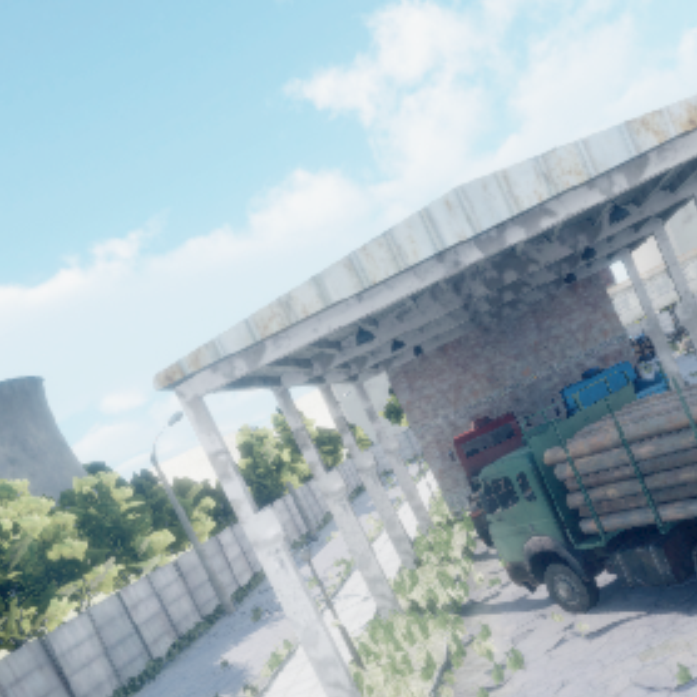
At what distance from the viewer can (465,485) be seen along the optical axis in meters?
36.6

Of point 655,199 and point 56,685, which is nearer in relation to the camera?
point 655,199

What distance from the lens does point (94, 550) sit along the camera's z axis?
135 ft

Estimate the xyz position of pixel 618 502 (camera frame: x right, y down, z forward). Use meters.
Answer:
(4.99, 2.83, 14.09)

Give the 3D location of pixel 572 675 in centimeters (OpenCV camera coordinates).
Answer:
(397, 577, 1308)

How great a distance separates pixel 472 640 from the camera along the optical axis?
17424 mm

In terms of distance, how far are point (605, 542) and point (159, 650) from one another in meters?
27.5

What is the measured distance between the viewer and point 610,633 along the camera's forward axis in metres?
14.2

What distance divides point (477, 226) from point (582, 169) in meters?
2.23

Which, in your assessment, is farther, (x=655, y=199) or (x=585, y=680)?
(x=655, y=199)

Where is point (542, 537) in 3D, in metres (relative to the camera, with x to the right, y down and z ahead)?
(4.08, 3.94, 16.01)

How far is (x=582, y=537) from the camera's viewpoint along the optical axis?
1517 centimetres

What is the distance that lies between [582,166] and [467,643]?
1058 centimetres

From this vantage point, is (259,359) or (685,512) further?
(259,359)

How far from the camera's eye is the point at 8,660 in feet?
90.7

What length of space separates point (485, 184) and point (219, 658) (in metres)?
22.1

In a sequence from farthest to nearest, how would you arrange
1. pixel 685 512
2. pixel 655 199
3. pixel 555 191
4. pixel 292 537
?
pixel 292 537
pixel 655 199
pixel 555 191
pixel 685 512

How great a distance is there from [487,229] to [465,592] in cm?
1090

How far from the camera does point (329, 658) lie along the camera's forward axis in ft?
54.4

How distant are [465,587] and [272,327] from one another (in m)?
10.2

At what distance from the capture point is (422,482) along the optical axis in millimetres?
63531

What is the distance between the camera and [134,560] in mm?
44994

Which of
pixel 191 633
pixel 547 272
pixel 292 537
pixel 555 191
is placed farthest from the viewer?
pixel 292 537
